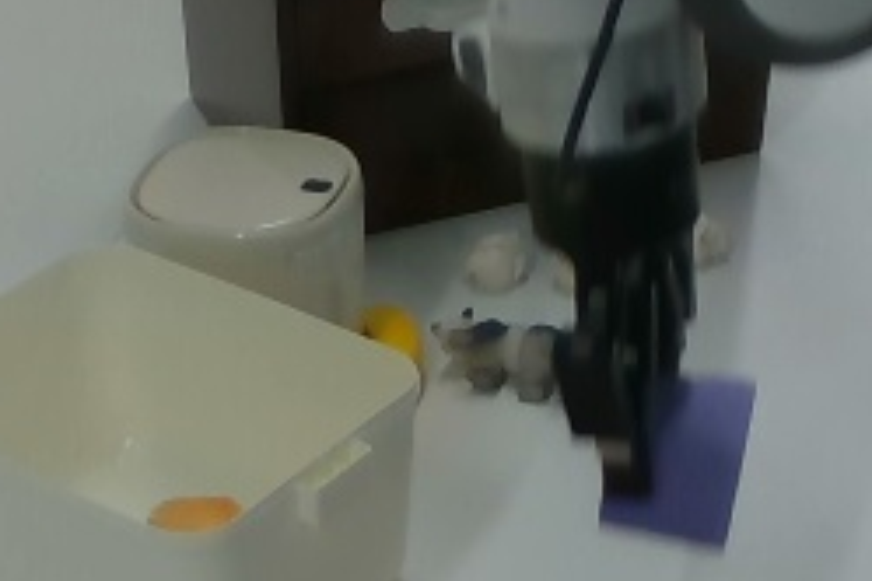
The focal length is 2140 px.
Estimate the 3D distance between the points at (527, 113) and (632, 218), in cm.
6.4
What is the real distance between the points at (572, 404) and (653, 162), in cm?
11.1
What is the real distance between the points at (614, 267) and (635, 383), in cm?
6.0
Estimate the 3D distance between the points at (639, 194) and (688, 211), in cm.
3.0
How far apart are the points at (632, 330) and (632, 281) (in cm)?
2.2
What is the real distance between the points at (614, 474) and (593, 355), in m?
0.086
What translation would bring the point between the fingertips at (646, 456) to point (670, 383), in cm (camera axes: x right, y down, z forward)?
1.2, -3.5, 0.4
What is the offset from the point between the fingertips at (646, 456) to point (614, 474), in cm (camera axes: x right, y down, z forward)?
-2.1, 0.8, -3.5
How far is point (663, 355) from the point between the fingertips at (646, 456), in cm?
4.8
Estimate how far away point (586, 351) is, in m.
0.908
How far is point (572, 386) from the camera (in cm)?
92.5
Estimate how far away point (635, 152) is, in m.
0.896
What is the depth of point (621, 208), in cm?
90.0
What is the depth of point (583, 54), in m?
0.858
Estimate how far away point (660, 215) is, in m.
0.905
